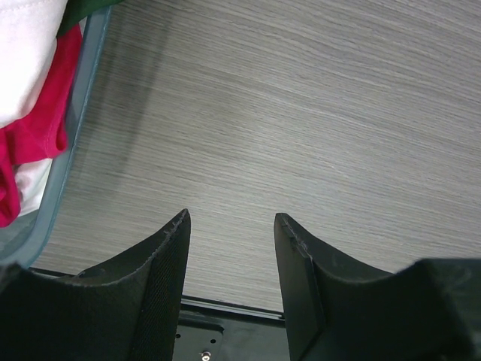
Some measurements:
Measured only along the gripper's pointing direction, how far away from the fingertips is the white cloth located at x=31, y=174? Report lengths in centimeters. 7.1 centimeters
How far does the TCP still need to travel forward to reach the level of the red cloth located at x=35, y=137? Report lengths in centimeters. 6.6 centimeters
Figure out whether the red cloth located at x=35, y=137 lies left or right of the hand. left
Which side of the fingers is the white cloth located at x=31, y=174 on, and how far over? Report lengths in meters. 0.161 meters left
